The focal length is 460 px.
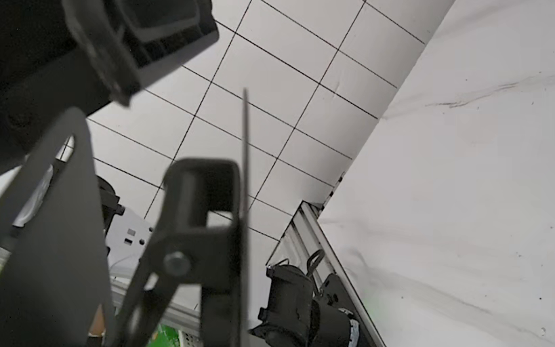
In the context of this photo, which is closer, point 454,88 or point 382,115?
point 454,88

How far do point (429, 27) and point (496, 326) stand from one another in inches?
20.11

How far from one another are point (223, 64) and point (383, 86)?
28.5cm

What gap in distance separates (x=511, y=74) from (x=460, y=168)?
4.53 inches

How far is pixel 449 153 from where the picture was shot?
0.592 meters

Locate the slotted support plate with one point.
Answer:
[25,296]

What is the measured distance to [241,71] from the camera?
0.753m

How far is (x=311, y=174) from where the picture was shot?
33.32 inches

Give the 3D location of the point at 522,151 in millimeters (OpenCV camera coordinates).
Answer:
(253, -22, 498)

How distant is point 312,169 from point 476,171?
13.47 inches

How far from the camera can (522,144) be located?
19.74 inches

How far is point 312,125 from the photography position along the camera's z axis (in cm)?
81.3

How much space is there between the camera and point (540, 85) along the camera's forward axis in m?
0.514

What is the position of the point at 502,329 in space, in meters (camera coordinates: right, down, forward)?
(0.204, 0.134, 0.437)

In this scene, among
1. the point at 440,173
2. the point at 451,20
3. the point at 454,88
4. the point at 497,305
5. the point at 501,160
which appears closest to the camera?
the point at 497,305

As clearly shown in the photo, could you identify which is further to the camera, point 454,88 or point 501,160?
point 454,88

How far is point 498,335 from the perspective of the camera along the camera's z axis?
1.438ft

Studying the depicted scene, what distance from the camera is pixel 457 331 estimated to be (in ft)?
1.562
